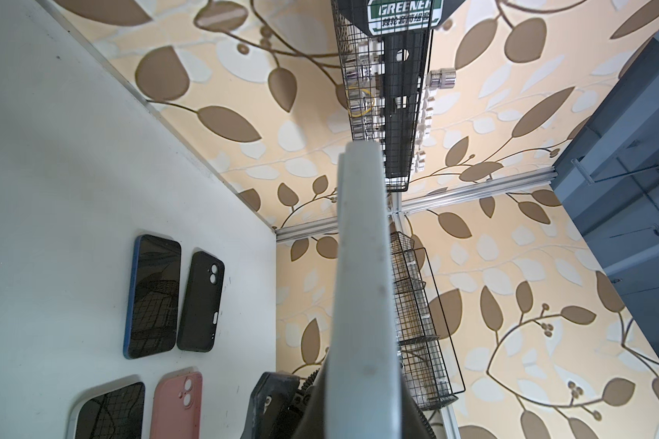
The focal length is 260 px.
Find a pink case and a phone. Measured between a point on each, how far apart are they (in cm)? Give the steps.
Pink case: at (175, 418), depth ≈ 34.8 cm
Phone: at (149, 338), depth ≈ 33.2 cm
Gap in the image plane ≈ 11.3 cm
Depth gap = 34.8 - 33.2 = 1.6 cm
Total distance = sqrt(gap in the image plane^2 + depth gap^2) = sqrt(11.3^2 + 1.6^2) = 11.4 cm
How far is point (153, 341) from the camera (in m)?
0.337
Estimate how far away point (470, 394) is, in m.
0.627
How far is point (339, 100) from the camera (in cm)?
50.8
